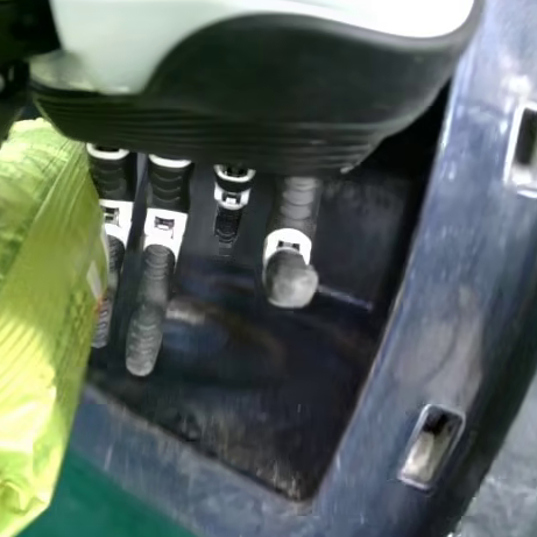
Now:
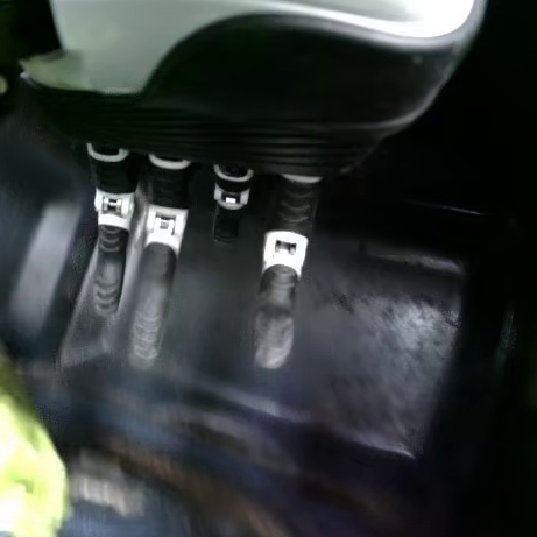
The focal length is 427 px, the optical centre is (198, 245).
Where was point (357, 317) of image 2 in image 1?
[337, 213]
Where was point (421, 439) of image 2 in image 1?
[377, 297]
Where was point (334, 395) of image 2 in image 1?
[322, 265]
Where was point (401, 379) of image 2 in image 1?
[365, 256]
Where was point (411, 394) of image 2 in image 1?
[372, 266]
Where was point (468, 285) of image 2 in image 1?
[412, 196]
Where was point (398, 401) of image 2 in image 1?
[364, 270]
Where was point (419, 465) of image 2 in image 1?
[375, 314]
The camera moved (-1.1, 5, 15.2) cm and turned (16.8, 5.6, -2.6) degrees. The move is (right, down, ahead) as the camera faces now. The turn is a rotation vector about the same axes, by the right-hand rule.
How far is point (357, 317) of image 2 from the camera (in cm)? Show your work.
Same point in image 1: (337, 213)
Lens distortion: too large to triangulate
Depth ≈ 28.7 cm
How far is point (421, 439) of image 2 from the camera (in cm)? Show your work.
Same point in image 1: (377, 297)
Lens distortion: too large to triangulate
Depth ≈ 24.4 cm
